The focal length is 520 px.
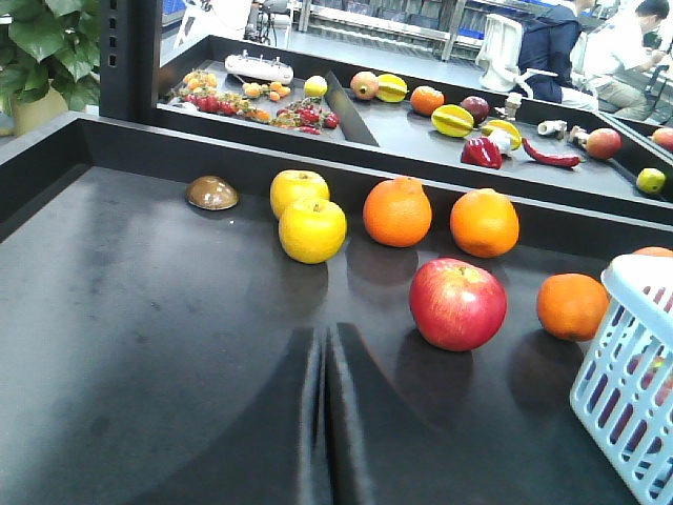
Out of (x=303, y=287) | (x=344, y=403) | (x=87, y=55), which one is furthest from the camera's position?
(x=87, y=55)

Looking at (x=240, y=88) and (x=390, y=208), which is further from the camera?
(x=240, y=88)

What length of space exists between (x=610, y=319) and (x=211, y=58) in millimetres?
1319

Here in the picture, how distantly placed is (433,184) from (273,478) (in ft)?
2.46

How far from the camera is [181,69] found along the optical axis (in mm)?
1233

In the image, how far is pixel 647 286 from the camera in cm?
47.4

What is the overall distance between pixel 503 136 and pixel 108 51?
2.778ft

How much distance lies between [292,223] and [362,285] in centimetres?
11.4

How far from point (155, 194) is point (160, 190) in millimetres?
12

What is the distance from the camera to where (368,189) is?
785 mm

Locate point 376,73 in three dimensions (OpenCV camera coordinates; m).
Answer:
(0.149, -0.456, 1.506)

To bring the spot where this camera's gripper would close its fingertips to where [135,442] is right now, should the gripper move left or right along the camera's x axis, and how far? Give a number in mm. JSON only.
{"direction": "left", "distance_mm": 140}

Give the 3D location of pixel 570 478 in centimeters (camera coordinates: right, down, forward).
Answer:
(20.5, 20.8, 43.8)

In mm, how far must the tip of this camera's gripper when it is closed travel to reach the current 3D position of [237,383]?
356

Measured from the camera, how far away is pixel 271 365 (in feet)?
1.58

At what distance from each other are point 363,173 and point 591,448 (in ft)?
1.48

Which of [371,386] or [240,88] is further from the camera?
[240,88]

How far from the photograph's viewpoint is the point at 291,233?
0.62 metres

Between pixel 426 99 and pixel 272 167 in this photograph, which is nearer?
pixel 272 167

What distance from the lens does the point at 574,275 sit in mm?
600

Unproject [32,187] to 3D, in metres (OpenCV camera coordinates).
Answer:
(-0.363, -0.053, 0.645)

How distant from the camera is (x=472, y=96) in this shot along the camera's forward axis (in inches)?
60.08

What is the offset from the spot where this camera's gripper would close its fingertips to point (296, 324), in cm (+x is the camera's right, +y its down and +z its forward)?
(-3.1, 6.8, 42.0)

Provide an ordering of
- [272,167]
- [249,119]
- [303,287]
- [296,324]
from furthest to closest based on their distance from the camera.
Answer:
[249,119], [272,167], [303,287], [296,324]

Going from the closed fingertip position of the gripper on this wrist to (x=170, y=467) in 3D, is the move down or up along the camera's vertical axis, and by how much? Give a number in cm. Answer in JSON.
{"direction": "down", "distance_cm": 13.9}

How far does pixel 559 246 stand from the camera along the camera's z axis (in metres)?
0.83

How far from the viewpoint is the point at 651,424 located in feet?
1.31
